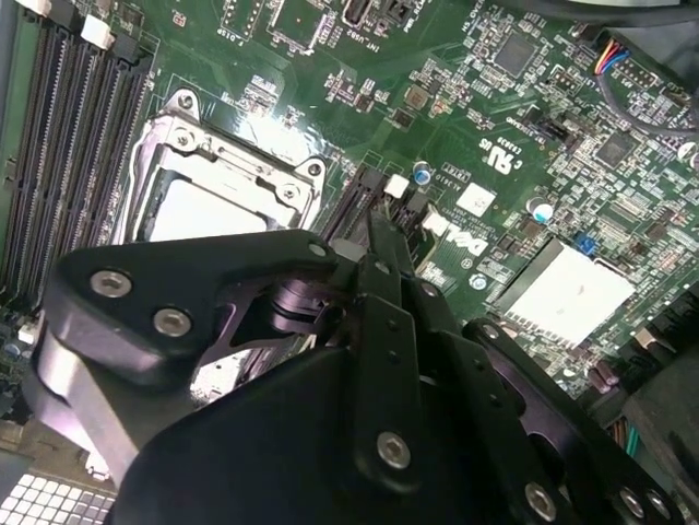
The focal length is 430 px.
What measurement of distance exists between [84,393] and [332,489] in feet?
0.137

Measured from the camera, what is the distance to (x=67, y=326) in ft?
0.221

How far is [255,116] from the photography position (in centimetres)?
16.9

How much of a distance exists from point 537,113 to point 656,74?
0.143 feet

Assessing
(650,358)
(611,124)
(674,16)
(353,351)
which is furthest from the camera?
(650,358)

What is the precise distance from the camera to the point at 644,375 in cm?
21.8

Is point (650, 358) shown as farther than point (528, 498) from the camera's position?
Yes

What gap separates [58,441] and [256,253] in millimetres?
227

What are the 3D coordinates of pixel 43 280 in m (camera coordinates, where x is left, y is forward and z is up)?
(0.149, 0.210, -0.010)

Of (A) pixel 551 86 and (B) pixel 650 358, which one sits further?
(B) pixel 650 358

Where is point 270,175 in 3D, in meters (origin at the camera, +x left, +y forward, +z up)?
(0.032, 0.177, 0.034)

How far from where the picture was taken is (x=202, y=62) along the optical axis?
0.524 feet

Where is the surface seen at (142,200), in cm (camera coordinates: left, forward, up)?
(8.7, 18.3, 2.5)

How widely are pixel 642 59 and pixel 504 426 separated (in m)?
0.151

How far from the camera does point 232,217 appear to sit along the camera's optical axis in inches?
7.23

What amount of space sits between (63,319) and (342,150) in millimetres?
128

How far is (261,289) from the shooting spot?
0.112 m

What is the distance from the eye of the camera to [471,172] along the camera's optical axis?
0.589 feet

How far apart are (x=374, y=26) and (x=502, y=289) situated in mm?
129

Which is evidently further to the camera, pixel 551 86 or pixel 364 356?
pixel 551 86

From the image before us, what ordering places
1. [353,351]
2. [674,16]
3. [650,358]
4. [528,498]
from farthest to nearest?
[650,358], [674,16], [353,351], [528,498]

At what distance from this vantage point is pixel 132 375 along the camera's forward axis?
68 mm

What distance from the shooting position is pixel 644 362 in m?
0.220
